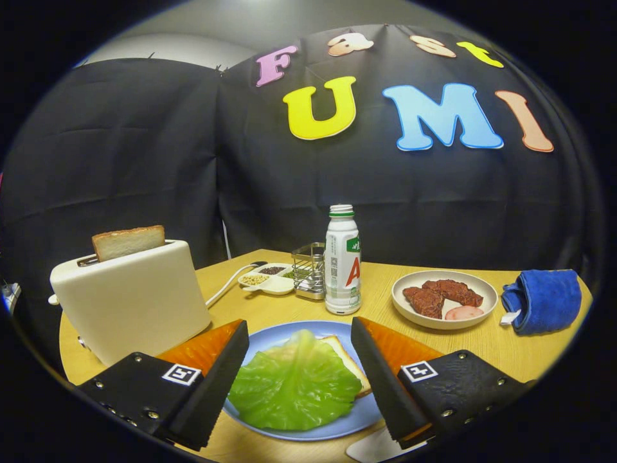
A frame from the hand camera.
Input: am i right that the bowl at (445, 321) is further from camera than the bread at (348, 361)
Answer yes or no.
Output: yes
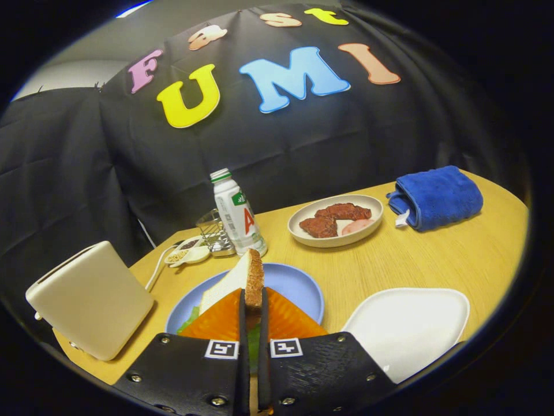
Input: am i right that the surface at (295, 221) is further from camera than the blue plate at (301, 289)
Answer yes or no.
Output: yes
